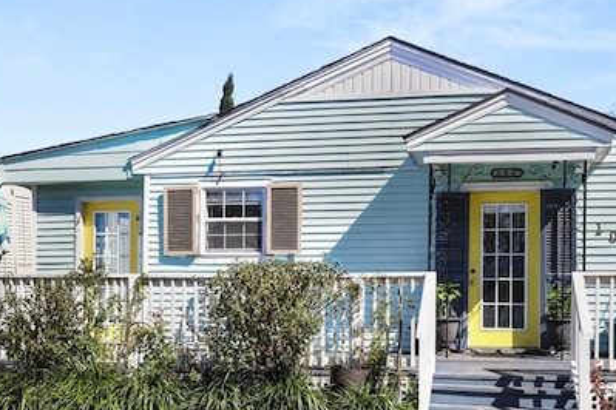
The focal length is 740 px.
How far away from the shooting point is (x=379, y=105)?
1014cm

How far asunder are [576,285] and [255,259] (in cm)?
455

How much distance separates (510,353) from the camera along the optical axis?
9129 mm

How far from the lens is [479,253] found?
9.58 metres

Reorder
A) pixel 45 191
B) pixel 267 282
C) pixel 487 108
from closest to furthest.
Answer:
1. pixel 267 282
2. pixel 487 108
3. pixel 45 191

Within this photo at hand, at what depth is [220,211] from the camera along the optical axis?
34.7ft

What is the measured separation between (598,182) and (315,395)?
469 cm

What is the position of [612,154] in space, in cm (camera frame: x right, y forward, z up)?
(385, 921, 64)

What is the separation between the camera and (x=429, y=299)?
7543 mm

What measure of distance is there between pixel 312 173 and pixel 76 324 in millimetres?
3852

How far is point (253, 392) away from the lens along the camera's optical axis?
7.35 metres

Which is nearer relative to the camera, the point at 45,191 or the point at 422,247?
the point at 422,247

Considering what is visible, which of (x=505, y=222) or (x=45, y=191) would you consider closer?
(x=505, y=222)

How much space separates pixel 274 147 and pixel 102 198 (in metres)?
3.88

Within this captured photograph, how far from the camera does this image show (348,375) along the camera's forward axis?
7336 millimetres

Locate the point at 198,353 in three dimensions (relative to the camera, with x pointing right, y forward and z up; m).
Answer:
(-1.19, 8.10, -1.63)

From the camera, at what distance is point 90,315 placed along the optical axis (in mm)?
7910

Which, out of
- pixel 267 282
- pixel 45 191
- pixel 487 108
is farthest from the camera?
pixel 45 191

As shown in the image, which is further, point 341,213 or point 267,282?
point 341,213

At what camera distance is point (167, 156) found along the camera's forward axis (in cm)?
1075

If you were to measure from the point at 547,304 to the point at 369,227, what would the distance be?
2.53 metres

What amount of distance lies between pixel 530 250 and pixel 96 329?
5.36 m

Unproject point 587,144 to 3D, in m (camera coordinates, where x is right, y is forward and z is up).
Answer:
(3.26, 8.50, 0.71)
